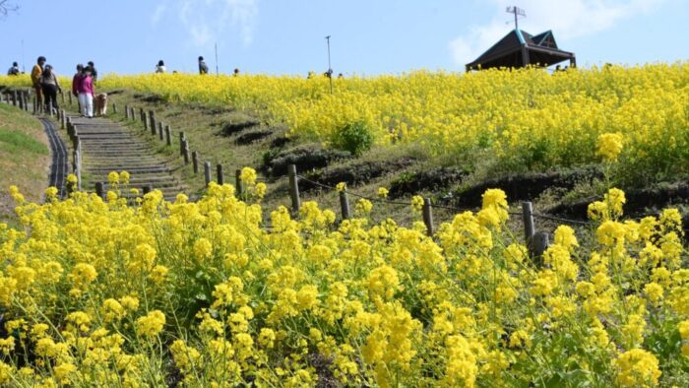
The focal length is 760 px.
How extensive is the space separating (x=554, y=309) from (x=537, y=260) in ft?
10.4

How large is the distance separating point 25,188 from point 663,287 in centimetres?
1251

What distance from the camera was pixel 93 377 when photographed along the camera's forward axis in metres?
4.09

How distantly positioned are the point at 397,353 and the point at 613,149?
155 cm

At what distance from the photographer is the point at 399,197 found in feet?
40.2

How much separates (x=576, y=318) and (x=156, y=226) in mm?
3642

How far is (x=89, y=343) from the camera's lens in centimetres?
407

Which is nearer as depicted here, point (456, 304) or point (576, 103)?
point (456, 304)

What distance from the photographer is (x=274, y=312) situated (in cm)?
431

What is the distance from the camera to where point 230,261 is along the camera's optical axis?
520cm

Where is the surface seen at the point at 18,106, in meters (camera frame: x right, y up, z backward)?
(-12.09, 3.23, -28.20)

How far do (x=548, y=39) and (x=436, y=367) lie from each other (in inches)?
1238

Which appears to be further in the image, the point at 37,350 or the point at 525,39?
the point at 525,39

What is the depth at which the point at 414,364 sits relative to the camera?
3822 mm

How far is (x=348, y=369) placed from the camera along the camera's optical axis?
436 centimetres

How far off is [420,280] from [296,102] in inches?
660

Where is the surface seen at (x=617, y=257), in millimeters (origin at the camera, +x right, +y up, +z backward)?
(1368, -318, -3814)

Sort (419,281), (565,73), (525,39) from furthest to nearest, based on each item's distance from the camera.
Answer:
(525,39), (565,73), (419,281)

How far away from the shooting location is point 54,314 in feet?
20.7

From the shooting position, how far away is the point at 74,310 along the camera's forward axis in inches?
243

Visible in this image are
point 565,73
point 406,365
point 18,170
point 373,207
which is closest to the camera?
point 406,365

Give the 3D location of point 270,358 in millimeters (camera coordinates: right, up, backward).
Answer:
(-511, -1133, -5234)

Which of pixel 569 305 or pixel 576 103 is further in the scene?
pixel 576 103
